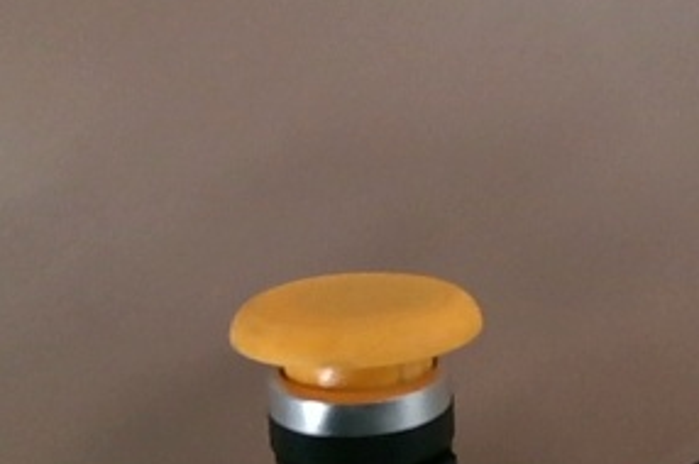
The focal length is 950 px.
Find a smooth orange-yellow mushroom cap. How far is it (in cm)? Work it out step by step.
Pixel: (355, 328)
Edge pixels: (230, 333), (480, 333)
Span in pixels = 480 - 230 = 250 px
Real span: about 3.8 cm
Distance = focal length * real span / span in pixels = 950 * 3.8 / 250 = 14.4 cm
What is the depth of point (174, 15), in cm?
45.9
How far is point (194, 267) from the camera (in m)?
0.492
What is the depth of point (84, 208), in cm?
48.7
